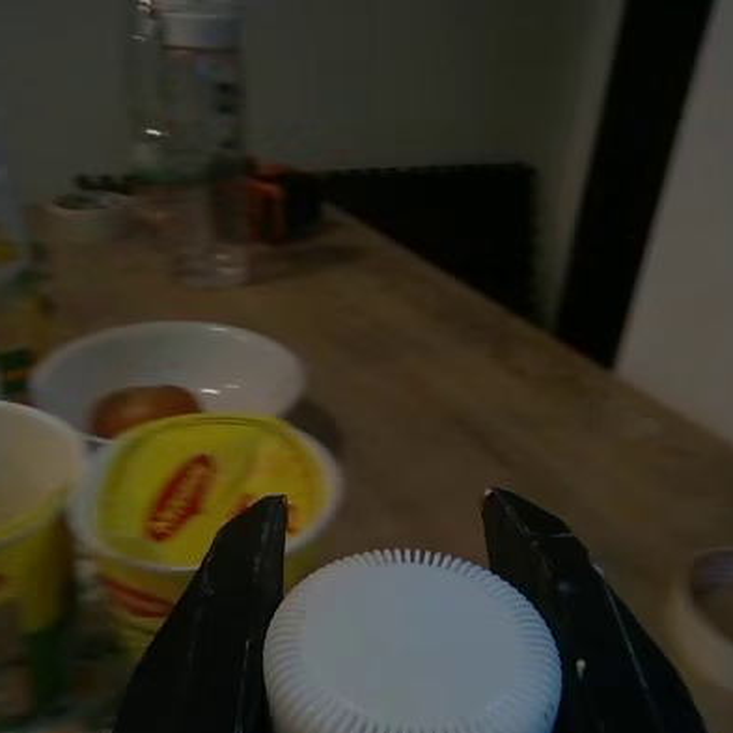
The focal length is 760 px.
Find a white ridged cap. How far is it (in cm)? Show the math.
Location: (413, 670)
Edge pixels: (269, 698), (558, 698)
Apparent size = 558 - 269 = 289 px
True size: about 2.6 cm
Depth = focal length * true size / apparent size = 760 * 2.6 / 289 = 6.8 cm
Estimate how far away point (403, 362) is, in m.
0.59
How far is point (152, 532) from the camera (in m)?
0.27
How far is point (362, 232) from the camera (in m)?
0.86
